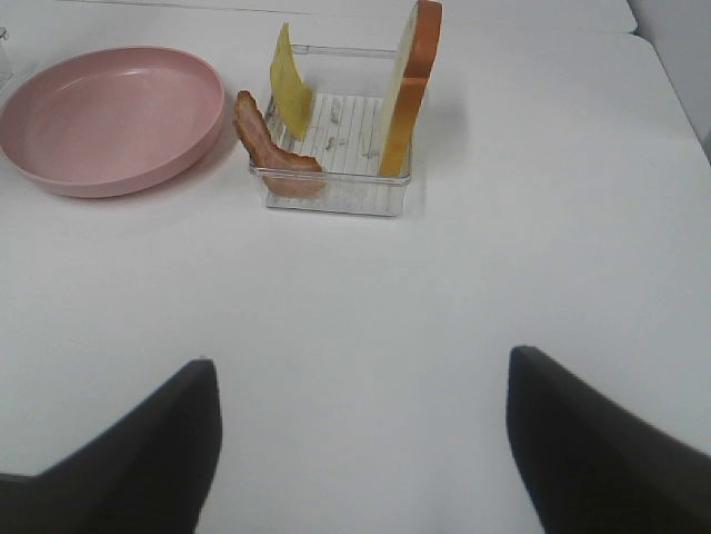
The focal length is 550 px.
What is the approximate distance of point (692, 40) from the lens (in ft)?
1.827

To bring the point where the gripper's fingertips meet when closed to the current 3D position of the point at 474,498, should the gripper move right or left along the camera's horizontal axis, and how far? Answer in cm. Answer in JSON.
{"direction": "right", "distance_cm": 6.9}

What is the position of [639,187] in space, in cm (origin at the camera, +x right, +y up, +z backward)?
(24.9, 5.2, -49.4)

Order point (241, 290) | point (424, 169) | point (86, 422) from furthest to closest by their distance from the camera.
point (424, 169) > point (241, 290) > point (86, 422)

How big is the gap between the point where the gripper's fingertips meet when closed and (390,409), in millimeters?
254

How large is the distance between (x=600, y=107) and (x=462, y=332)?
0.312 m

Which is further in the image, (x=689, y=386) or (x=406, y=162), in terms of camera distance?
(x=406, y=162)

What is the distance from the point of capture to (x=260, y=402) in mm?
366

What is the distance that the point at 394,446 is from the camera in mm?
347

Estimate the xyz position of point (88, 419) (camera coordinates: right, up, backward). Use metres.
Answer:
(-0.171, -0.111, -0.359)

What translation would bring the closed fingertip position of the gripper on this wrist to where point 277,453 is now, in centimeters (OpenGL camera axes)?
(-4.9, -9.6, -22.4)

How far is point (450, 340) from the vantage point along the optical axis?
15.53 inches

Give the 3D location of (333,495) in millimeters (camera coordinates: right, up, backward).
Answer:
(-13, -146, -329)

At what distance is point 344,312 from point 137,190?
0.213m

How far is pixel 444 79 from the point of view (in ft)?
1.967

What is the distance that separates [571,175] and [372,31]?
0.303 meters

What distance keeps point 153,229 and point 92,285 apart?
0.065 meters

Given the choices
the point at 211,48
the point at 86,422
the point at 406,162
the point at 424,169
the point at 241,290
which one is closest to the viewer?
the point at 86,422

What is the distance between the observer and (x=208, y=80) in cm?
56.1

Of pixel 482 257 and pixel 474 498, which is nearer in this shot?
pixel 474 498

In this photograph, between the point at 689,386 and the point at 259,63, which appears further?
the point at 259,63

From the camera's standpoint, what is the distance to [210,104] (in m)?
0.548

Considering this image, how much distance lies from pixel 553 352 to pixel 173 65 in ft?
1.514

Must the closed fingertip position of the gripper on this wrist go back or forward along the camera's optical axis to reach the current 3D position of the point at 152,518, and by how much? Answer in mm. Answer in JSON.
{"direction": "back", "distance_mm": 37}

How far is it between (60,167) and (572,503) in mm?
516

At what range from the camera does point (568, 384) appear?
0.099 metres

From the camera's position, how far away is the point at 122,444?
0.083 metres
